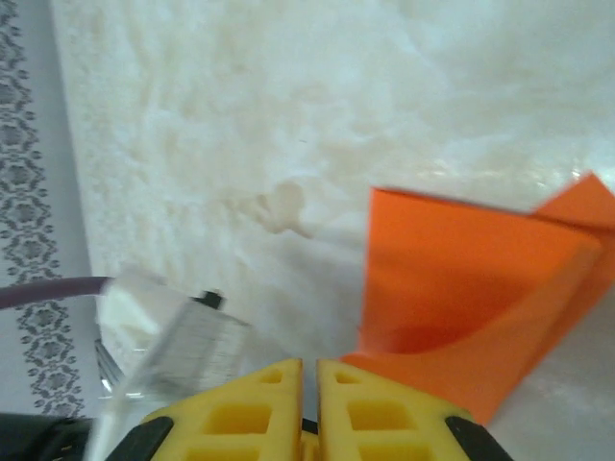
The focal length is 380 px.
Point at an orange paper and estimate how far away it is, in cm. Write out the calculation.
Position in the image: (475, 288)
Edges: (367, 269), (588, 308)
Size in the image = sqrt((588 - 367)^2 + (308 - 269)^2) = 224 px
True size ≈ 7.2 cm
Depth = focal length * true size / size in the image = 380 * 7.2 / 224 = 12.2 cm
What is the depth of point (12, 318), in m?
0.595
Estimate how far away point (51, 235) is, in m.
0.608
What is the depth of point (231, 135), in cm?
21.4
